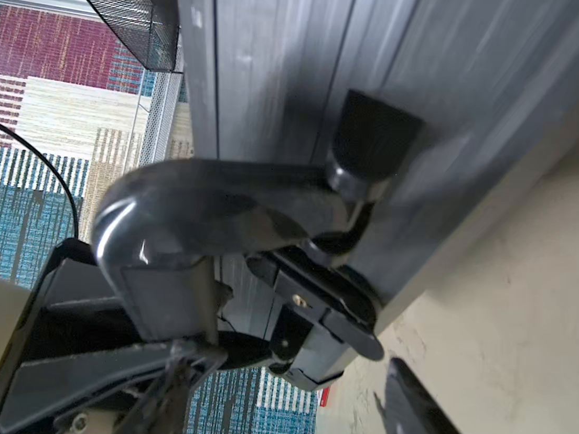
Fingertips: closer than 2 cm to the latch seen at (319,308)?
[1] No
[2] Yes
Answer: 1
